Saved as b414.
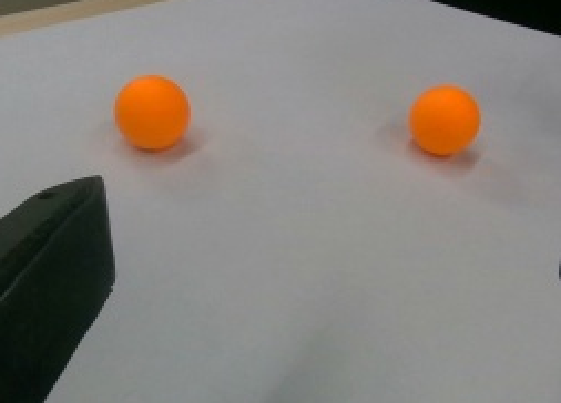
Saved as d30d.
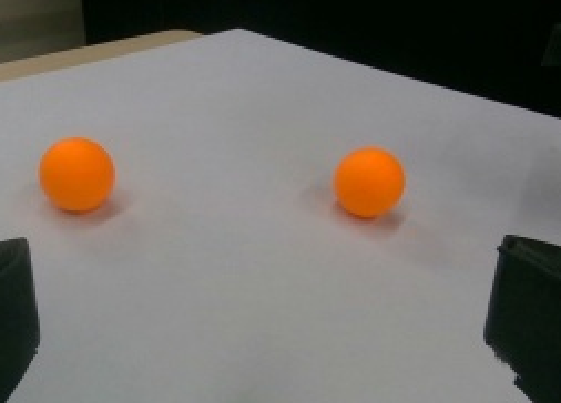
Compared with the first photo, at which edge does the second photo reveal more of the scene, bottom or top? Top.
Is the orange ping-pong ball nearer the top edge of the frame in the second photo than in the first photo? No.
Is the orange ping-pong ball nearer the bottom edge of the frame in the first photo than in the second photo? No.
